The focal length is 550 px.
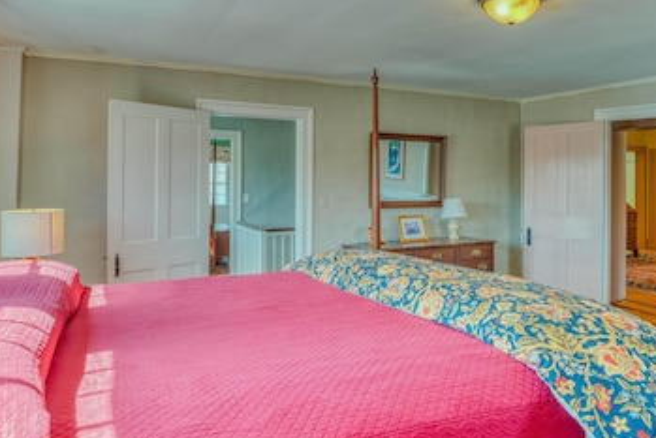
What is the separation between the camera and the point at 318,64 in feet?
13.3

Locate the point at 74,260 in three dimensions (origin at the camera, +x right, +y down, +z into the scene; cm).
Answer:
(-177, 28, 397)

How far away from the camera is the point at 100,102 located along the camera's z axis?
12.9 feet

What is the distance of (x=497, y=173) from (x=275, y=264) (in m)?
2.46

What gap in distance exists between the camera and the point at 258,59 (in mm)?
3905

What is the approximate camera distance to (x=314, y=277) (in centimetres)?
272

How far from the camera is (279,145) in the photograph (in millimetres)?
6245

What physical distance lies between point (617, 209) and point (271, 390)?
16.3 feet

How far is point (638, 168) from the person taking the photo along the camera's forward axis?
875 centimetres

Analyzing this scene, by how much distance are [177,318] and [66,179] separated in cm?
239

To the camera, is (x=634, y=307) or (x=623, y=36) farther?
(x=634, y=307)

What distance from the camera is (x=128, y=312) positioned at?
6.76ft

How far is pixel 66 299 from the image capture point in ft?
6.29

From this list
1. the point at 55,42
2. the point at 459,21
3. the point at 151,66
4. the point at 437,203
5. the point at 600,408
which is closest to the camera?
the point at 600,408

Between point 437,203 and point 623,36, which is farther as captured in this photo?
point 437,203

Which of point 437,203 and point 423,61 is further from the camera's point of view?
point 437,203

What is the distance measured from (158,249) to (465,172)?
9.92ft

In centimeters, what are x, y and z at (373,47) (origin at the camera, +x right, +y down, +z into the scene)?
(30, -112, 351)

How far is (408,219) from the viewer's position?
513 cm

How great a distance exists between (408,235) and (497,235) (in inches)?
44.5

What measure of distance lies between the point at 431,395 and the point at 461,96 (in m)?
4.46

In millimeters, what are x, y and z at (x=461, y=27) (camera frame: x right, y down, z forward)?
(753, -1081, 2997)

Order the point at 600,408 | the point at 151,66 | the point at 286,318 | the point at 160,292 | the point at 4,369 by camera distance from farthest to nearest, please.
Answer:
the point at 151,66 → the point at 160,292 → the point at 286,318 → the point at 600,408 → the point at 4,369
